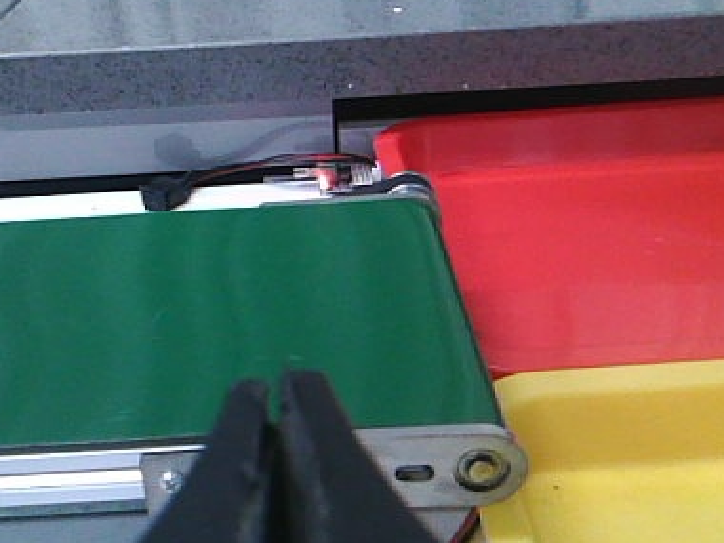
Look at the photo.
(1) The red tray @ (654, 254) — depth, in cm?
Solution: The camera is 49.3 centimetres from the red tray @ (654, 254).
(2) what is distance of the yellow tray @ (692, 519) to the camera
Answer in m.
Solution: Close to 0.337 metres.
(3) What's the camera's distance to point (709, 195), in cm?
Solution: Roughly 54.6 centimetres from the viewpoint.
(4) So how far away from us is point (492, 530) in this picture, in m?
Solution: It's 0.297 metres away.
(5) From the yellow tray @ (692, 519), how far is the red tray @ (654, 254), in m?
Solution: I get 0.185 metres.
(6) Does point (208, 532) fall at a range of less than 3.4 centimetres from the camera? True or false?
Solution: false
